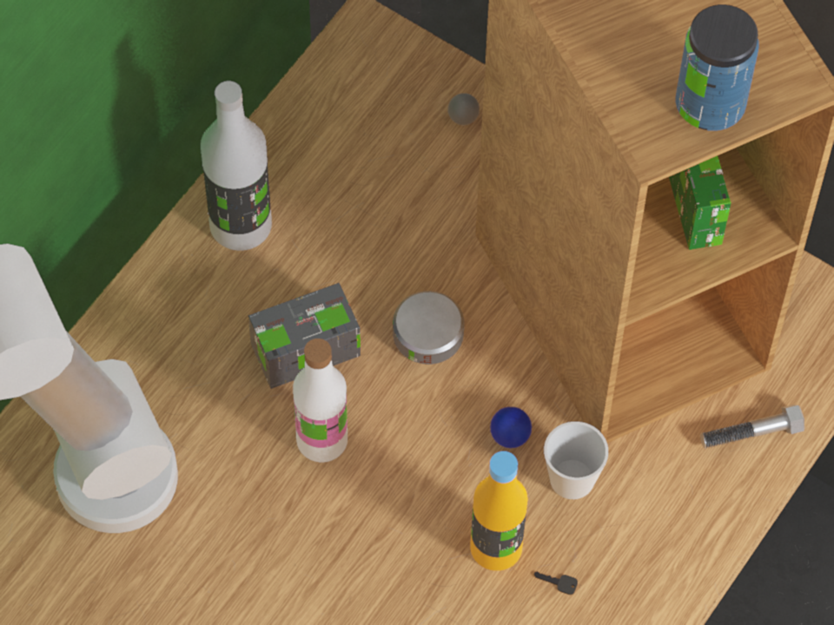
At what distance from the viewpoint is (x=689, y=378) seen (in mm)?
3314

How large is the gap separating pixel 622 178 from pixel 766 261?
0.330 meters

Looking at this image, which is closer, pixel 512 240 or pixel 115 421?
pixel 115 421

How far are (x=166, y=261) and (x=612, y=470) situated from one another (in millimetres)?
600

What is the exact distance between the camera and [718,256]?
3.046 meters

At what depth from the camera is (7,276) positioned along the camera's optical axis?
279.6 cm

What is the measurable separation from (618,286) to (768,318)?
14.01 inches

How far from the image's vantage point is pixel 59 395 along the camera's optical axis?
2926 mm

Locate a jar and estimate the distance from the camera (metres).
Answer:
(717, 68), 2.665 metres

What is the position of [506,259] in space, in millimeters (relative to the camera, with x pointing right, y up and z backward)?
(106, 63, -3325)

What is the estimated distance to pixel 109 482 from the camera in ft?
10.221

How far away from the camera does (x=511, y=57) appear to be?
296.8cm

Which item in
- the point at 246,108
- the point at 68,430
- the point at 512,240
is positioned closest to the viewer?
the point at 68,430

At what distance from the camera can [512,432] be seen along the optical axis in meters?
3.241

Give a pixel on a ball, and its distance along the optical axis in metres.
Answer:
[511, 427], 3.241 metres

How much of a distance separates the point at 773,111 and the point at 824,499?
1.567 metres

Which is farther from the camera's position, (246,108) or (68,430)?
(246,108)

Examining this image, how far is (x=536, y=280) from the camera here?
3.237 m

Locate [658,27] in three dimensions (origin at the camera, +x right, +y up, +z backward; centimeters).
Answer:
(24.3, 28.8, -282.1)
